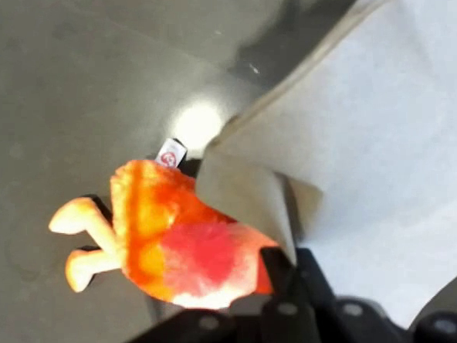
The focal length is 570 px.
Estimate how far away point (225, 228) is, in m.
0.326
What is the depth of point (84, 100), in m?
0.424
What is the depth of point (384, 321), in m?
0.124
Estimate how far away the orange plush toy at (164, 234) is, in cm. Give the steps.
True span ≈ 8.2 cm
Edge pixels: (155, 298), (174, 167)
Span in the image = sqrt((174 - 155)^2 + (298 - 167)^2) = 132 px
Distance from the camera = focal length * true span / span in the image = 570 * 8.2 / 132 = 35.4 cm
